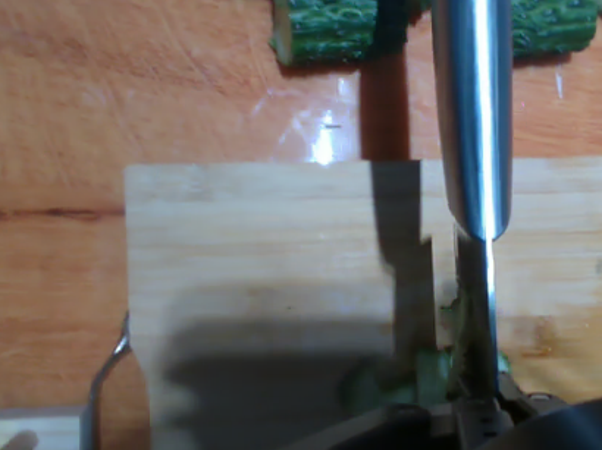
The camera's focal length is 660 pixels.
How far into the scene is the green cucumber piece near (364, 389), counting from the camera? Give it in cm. 29.6 cm
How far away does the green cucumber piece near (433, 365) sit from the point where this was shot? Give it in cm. 30.0 cm
